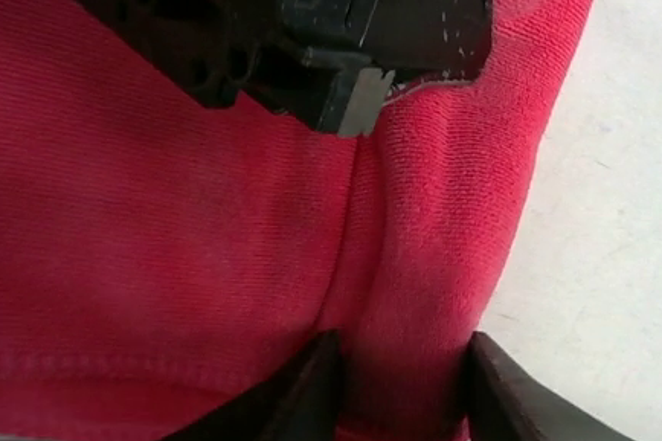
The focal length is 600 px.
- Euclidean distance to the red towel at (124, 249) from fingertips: 7 cm
